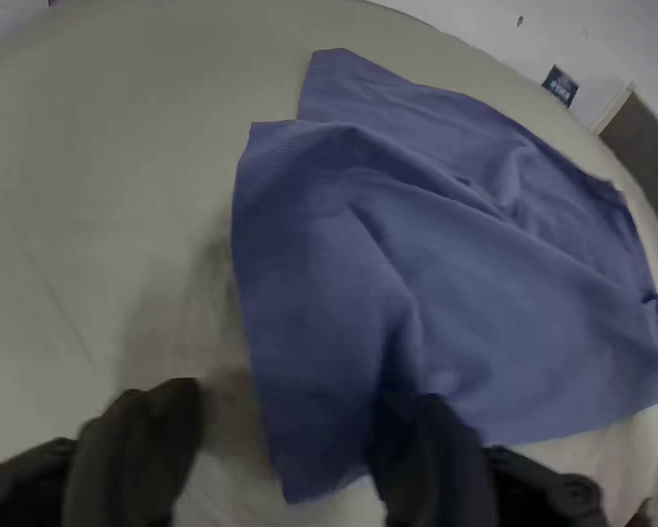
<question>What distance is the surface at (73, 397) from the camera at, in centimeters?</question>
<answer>About 7.9 cm.</answer>
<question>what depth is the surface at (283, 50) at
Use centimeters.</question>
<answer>Its depth is about 24.4 cm.</answer>
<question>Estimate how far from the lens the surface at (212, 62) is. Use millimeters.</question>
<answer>I'd estimate 205 mm.</answer>
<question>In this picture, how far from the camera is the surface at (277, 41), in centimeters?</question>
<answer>Estimated at 25.7 cm.</answer>
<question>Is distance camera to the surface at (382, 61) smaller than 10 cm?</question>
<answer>no</answer>
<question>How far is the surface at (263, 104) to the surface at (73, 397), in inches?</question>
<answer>It's about 8.4 in.</answer>
